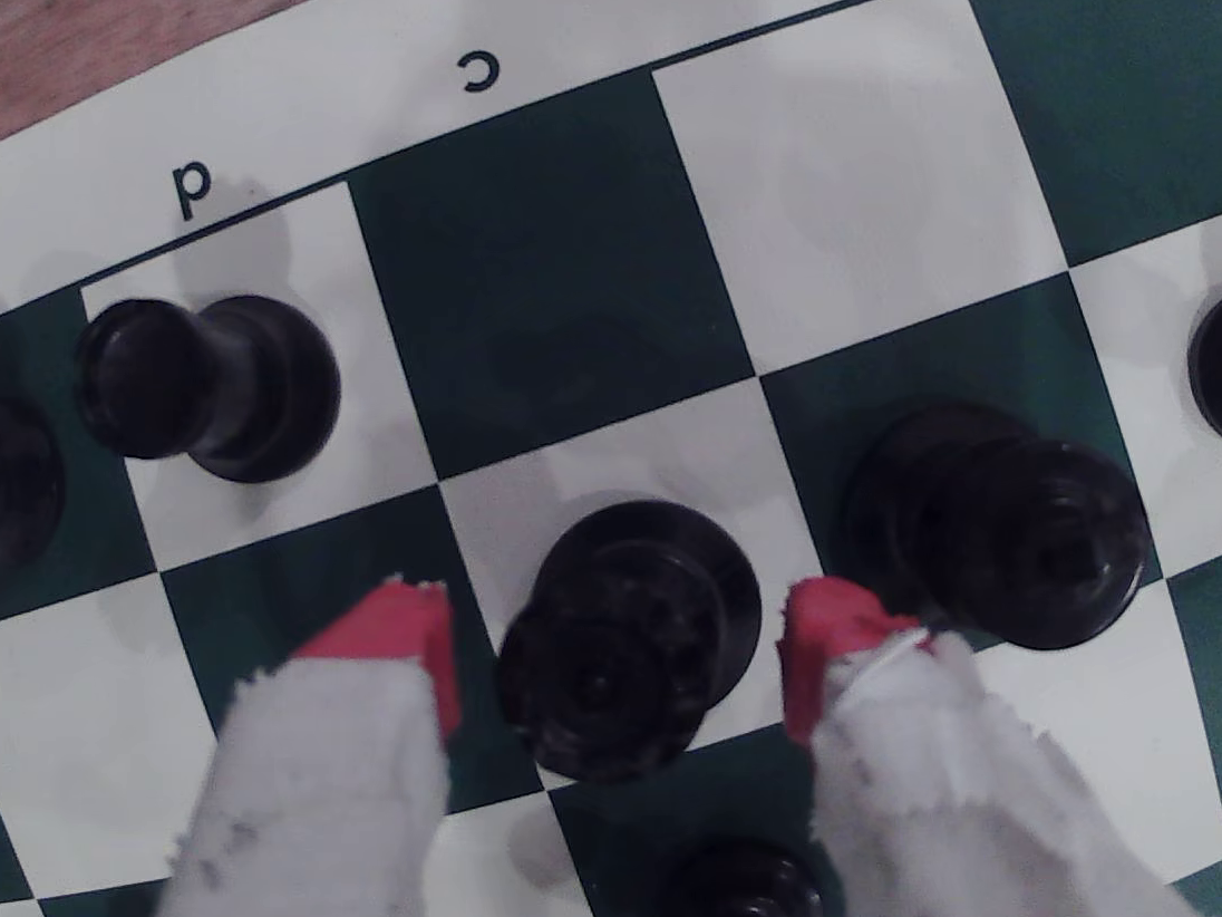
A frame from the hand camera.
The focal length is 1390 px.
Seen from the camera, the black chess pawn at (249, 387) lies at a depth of 5.2 inches.
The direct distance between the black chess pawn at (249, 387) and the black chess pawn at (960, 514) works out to 2.8 inches.
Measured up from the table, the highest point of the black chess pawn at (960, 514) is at 2.2 inches.
